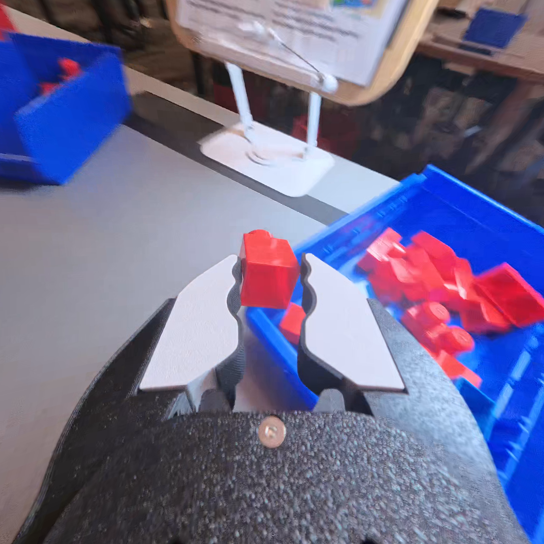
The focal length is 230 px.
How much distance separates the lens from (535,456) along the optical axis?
0.475 ft

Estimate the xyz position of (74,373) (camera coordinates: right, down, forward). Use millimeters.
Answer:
(-195, 100, 225)

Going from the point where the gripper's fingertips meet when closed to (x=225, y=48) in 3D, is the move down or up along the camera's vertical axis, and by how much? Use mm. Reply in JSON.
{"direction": "up", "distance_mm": 283}

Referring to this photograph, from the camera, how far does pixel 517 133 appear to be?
107.6cm

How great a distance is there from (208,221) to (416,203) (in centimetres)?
30.1

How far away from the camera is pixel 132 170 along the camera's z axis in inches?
15.56

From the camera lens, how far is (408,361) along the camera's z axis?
0.069 metres

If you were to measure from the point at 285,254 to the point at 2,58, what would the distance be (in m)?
0.683

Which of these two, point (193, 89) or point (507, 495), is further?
point (193, 89)

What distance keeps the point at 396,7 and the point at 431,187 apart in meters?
0.187

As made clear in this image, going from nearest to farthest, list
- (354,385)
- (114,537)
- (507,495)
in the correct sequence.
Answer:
(114,537) < (354,385) < (507,495)

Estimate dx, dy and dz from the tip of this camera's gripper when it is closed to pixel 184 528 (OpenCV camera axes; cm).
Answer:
(-1.4, 5.1, -10.7)

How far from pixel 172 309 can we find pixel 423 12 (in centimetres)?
34.7

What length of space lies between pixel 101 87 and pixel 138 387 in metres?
0.546

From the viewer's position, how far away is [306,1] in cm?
25.1

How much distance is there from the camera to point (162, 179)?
388 millimetres

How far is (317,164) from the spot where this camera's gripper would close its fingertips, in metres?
0.371

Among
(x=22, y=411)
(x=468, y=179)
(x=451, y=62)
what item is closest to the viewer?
(x=22, y=411)

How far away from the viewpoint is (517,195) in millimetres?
1595

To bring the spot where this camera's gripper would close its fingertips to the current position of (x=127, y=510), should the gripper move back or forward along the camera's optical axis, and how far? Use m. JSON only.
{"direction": "back", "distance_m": 0.105}

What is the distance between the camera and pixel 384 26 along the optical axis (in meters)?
0.234

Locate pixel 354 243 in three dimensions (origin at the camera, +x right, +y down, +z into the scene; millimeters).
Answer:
(101, -34, 279)

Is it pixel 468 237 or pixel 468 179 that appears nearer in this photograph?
pixel 468 237

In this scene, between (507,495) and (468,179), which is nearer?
(507,495)

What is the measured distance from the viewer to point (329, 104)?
223.5 centimetres

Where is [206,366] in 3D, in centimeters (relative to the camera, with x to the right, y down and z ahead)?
(-1.9, 2.8, 6.7)

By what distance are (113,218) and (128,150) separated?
0.585 feet
